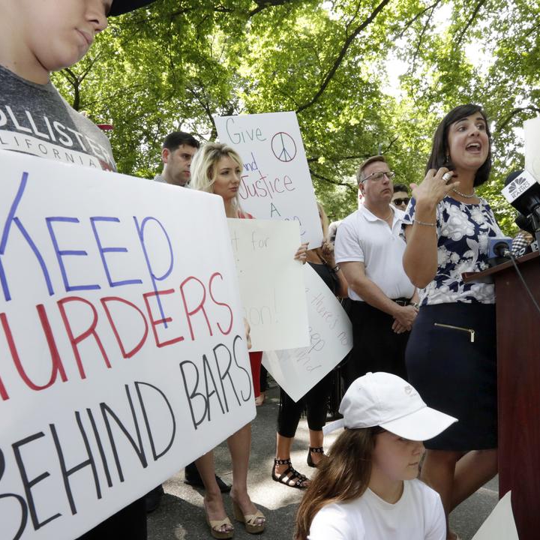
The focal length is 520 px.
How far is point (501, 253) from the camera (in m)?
2.191
